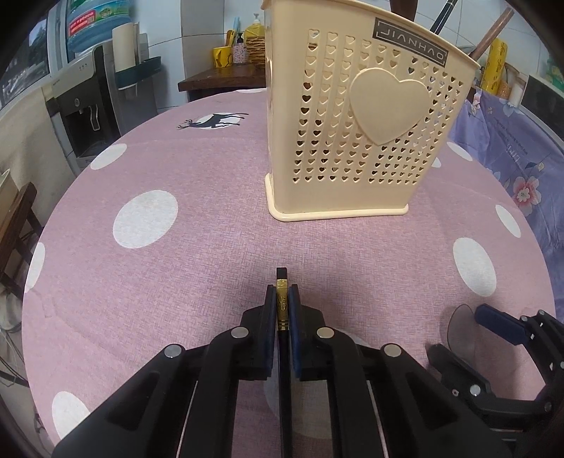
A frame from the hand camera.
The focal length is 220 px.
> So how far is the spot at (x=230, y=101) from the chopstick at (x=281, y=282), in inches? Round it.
15 in
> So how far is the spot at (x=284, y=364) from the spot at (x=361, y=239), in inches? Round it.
4 in
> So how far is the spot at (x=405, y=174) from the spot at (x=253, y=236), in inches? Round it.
5 in
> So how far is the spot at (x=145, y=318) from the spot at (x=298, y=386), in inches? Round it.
4 in
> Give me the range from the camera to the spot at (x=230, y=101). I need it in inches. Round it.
14 in
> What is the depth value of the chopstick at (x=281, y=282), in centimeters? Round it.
13 cm
